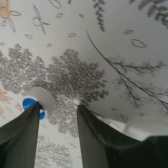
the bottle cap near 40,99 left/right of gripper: left
